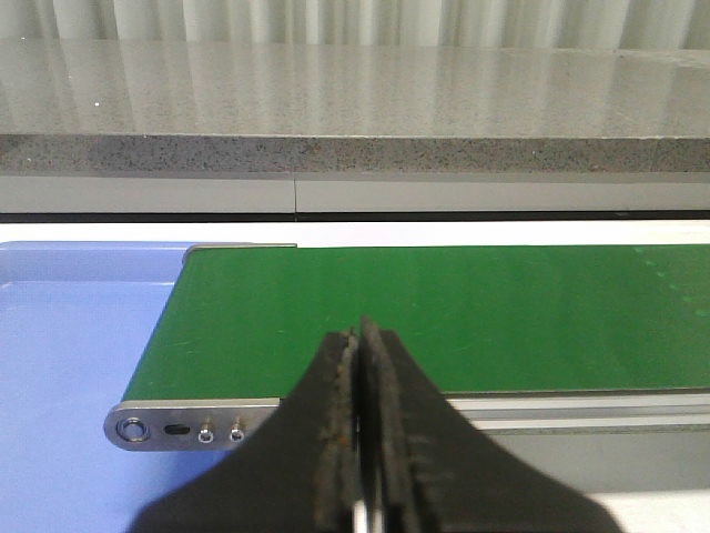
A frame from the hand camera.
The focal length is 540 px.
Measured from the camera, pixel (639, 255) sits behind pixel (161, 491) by 9.3 centimeters.
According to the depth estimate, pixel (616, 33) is 101.9 centimeters from the camera.
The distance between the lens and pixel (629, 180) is 58.9 centimeters.
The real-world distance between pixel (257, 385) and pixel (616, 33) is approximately 102.7 centimeters.
